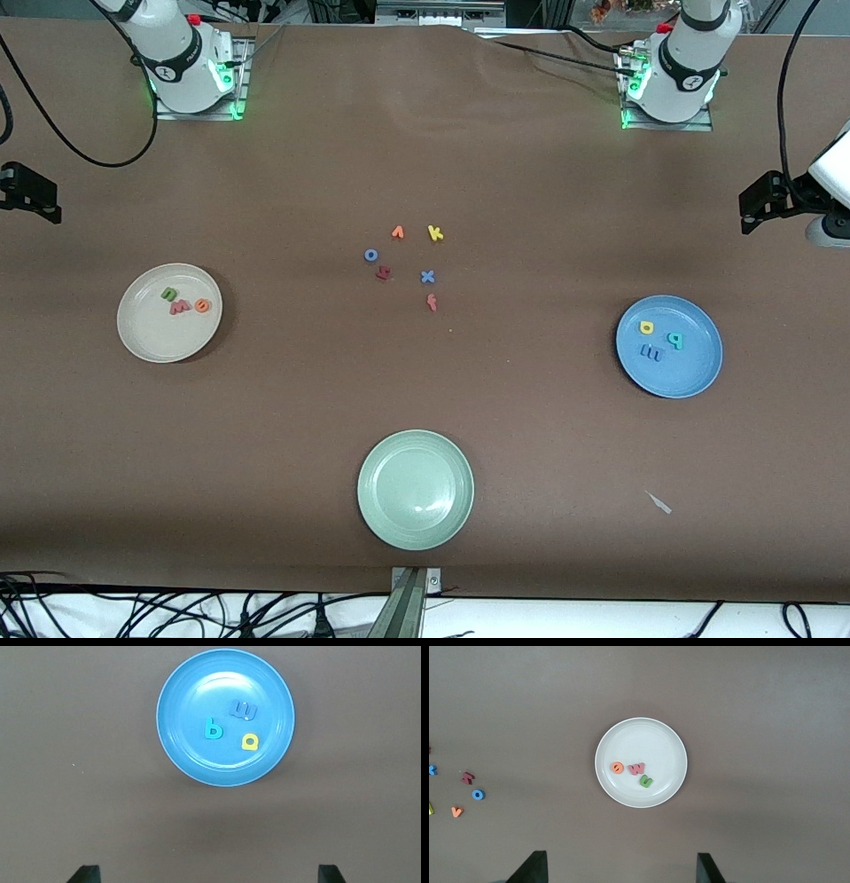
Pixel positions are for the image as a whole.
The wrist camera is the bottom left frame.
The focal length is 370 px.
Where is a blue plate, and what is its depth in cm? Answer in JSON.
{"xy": [202, 693], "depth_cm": 54.2}
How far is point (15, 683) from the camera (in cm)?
54.7
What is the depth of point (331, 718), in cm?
55.0
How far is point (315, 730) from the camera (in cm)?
55.2
